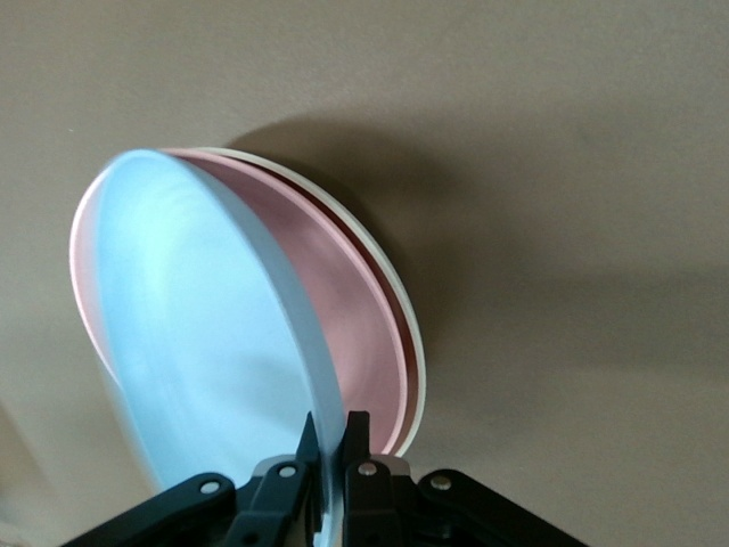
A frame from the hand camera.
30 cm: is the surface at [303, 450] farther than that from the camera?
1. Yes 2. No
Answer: 2. No
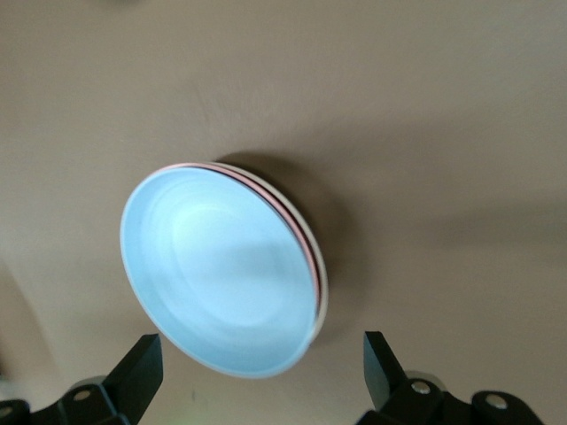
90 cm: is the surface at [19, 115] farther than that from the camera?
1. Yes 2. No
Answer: 2. No
